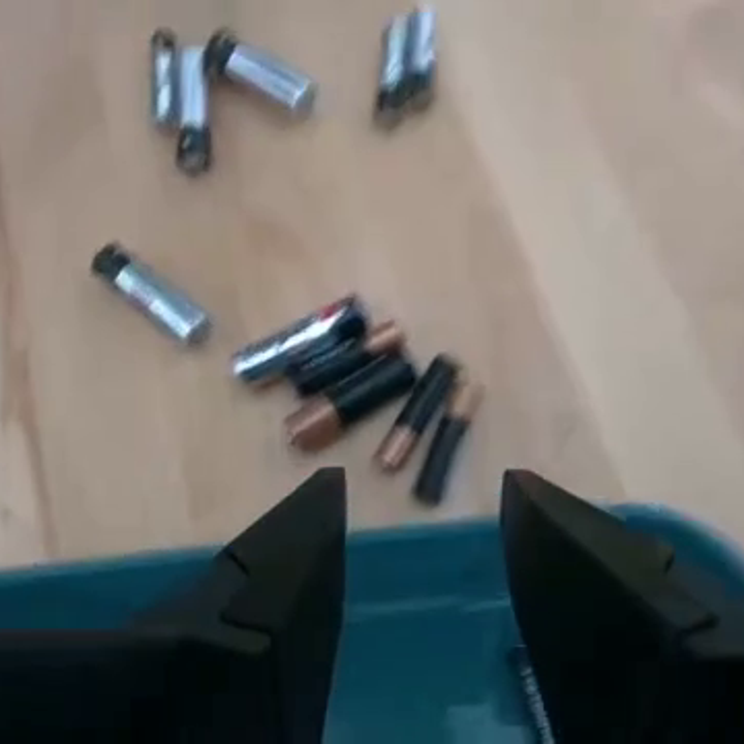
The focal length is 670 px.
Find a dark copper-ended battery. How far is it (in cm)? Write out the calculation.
Location: (383, 381)
Opposite edges: (290, 442), (407, 362)
Span in the image = sqrt((407 - 290)^2 + (442 - 362)^2) = 142 px
Real span ≈ 4.8 cm
Depth = focal length * real span / span in the image = 670 * 4.8 / 142 = 22.6 cm
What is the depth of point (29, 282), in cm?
25.4
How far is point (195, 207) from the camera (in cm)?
26.1
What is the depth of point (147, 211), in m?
0.261
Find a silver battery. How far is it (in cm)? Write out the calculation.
Location: (335, 321)
Opposite edges: (237, 373), (362, 310)
Span in the image = sqrt((362 - 237)^2 + (373 - 310)^2) = 140 px
Real span ≈ 4.8 cm
Depth = focal length * real span / span in the image = 670 * 4.8 / 140 = 23.0 cm
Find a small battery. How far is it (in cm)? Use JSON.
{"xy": [162, 300], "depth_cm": 23.9}
